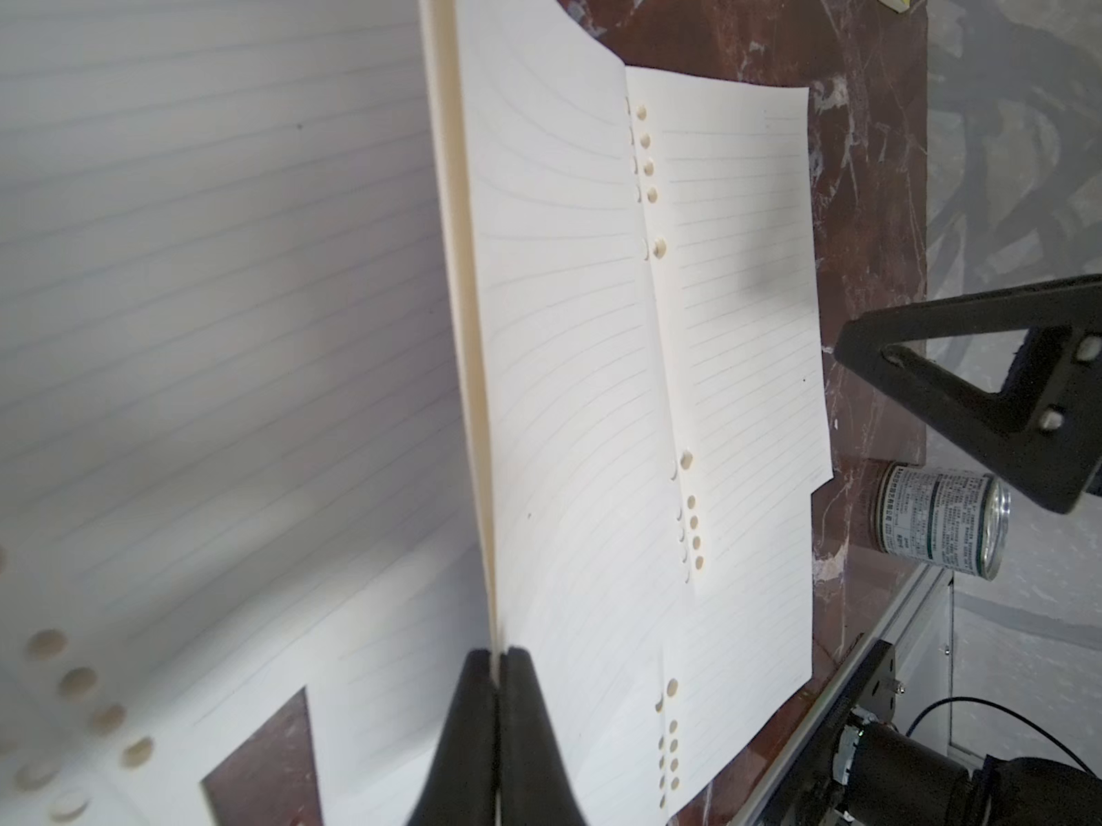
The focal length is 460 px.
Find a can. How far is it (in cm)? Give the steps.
Pixel: (940, 514)
Edge pixels: (928, 562), (953, 469)
Apparent size = √((953 − 928)² + (562 − 469)²) = 96 px
Real size ≈ 6.9 cm
Distance = focal length × real size ÷ apparent size = 460 × 6.9 ÷ 96 = 33.1 cm
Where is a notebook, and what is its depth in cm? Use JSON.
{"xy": [334, 371], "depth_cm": 11.9}
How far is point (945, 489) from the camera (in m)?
0.347
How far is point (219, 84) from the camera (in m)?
0.102
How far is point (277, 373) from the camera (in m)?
0.111
